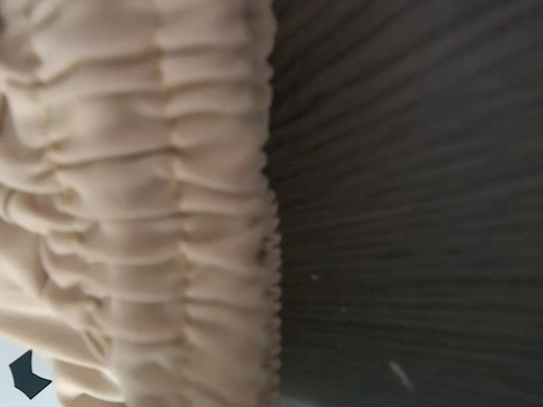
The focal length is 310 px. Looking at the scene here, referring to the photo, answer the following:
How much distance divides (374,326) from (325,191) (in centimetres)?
2.8

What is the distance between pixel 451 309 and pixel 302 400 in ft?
0.182

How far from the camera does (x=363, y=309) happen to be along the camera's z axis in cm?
6.7

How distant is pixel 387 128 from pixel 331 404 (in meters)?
0.069

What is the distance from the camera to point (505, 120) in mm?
44

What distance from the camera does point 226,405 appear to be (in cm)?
6.2

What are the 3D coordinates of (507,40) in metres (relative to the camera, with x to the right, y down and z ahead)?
(0.023, -0.016, 0.041)

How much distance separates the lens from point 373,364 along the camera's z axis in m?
0.072

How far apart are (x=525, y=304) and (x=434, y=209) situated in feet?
0.052

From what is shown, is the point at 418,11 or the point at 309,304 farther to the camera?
the point at 309,304

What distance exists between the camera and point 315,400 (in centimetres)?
9.0

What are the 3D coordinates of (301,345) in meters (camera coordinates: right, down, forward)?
(0.007, 0.034, 0.083)

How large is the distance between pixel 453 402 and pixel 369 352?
0.047ft

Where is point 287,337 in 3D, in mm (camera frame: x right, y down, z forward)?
(3, 33, 85)

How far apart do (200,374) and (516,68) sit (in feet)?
0.209

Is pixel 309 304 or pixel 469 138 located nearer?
pixel 469 138

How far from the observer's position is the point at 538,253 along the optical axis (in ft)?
0.158

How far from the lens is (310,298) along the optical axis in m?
0.074

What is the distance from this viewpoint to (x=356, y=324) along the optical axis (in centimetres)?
7.0

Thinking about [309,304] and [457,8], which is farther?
[309,304]

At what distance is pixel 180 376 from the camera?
0.060m
